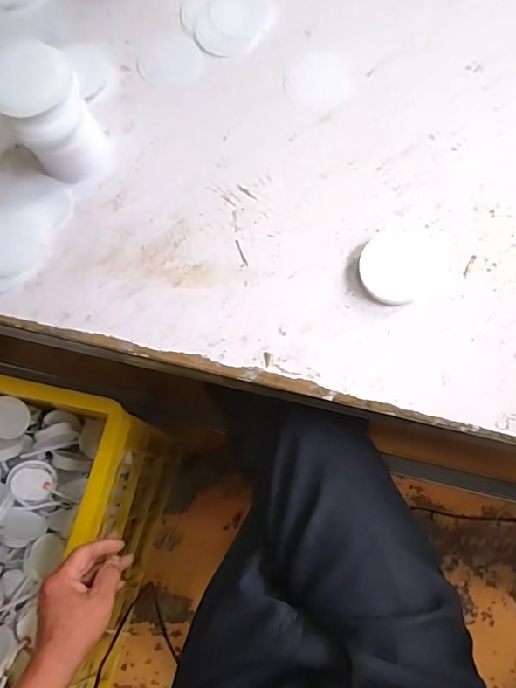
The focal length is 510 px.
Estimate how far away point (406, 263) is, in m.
0.43
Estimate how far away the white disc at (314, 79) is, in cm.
47.7
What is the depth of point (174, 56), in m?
0.48
